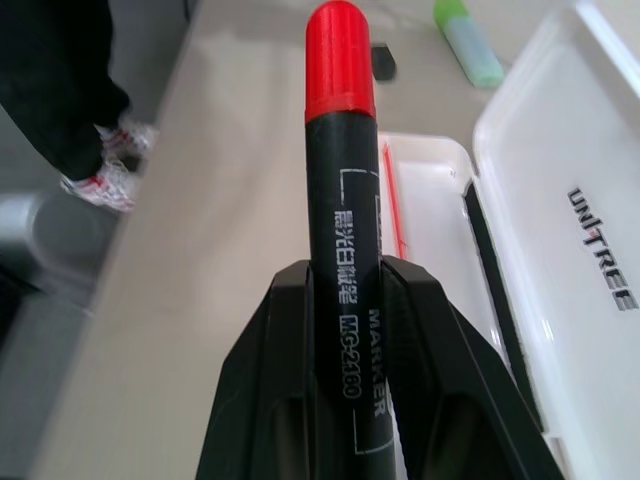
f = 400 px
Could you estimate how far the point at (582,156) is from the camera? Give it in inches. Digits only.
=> 6.3
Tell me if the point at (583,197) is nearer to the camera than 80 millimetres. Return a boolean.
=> false
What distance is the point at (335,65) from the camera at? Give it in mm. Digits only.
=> 94
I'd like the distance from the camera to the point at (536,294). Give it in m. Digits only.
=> 0.178
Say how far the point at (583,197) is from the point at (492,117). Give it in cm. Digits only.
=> 7.8
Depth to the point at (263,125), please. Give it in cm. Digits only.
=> 26.8
